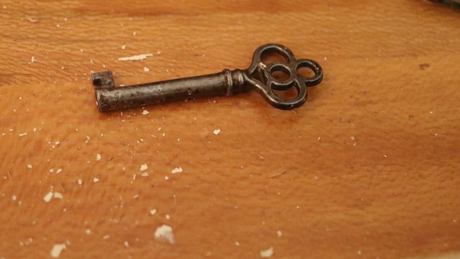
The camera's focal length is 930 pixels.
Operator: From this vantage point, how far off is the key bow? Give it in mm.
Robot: I'd estimate 228 millimeters.
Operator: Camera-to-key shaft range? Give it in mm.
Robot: The key shaft sits about 222 millimeters away.
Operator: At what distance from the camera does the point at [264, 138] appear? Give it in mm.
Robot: Close to 223 millimeters.
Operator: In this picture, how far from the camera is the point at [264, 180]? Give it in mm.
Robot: Estimated at 217 millimeters.
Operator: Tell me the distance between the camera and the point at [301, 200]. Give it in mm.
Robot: Roughly 216 millimeters from the viewpoint.
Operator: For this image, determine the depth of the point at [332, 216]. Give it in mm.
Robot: The point at [332, 216] sits about 215 millimeters away.
